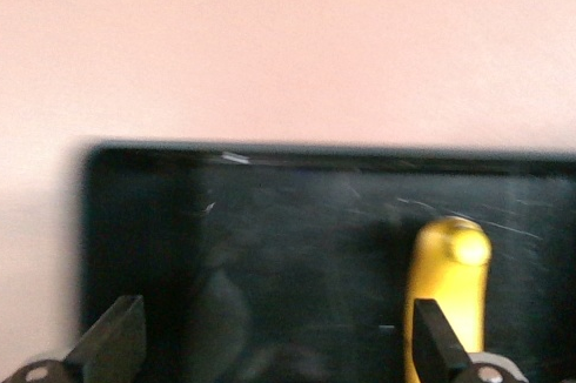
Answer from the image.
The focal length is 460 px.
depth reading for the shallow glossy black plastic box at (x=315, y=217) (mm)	293
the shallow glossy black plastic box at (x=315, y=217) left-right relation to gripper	right
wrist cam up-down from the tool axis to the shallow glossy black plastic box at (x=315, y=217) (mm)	up 8
